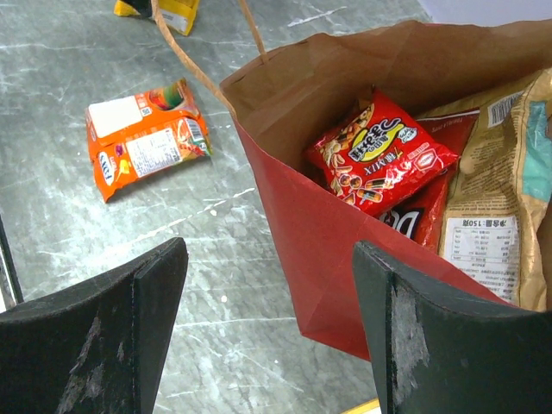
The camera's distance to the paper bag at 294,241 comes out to 268 mm.
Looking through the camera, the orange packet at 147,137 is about 441 mm away.
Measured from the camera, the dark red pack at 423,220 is 288 mm away.
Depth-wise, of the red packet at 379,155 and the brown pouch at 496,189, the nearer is the brown pouch.
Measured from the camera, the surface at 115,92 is 496 mm away.
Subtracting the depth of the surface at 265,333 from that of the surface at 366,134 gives -84 mm.
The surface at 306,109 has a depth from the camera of 350 mm.
